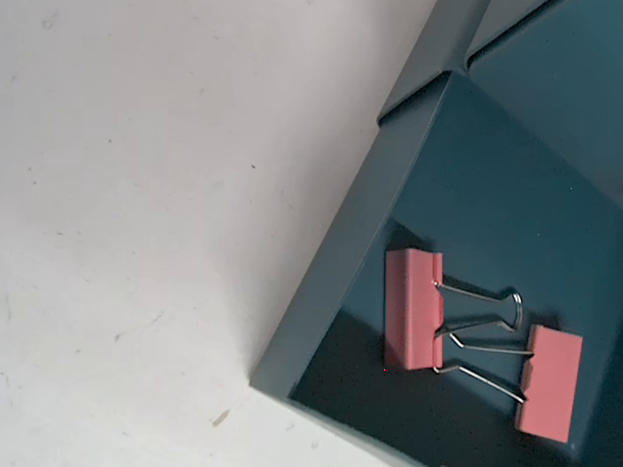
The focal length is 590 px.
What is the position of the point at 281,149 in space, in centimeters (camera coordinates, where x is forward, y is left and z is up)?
(28.0, 1.2, 3.7)

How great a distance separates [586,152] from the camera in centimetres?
22.4

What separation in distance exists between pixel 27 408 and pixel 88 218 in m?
0.07

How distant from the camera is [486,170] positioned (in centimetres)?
31.2

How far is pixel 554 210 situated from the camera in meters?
0.33

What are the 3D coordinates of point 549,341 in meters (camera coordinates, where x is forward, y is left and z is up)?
(0.298, -0.125, -0.053)

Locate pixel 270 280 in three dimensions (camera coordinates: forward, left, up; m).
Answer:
(0.270, 0.016, -0.020)

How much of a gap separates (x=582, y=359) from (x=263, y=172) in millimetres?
203

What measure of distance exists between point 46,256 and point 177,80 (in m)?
0.09

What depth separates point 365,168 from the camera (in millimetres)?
284

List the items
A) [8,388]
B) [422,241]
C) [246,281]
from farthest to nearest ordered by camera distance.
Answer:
[422,241], [246,281], [8,388]

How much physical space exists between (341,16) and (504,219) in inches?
5.18

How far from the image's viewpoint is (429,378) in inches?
11.36

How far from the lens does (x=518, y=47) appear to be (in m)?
0.20

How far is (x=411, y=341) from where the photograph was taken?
268 millimetres

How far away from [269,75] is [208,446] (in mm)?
155

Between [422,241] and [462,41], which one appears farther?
[422,241]

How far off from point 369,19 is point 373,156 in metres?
0.07

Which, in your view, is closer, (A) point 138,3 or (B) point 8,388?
(B) point 8,388

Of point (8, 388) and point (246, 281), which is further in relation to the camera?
point (246, 281)

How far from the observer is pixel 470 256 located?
304 mm

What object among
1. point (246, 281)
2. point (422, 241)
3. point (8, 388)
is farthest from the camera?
point (422, 241)

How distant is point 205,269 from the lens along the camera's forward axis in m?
0.26
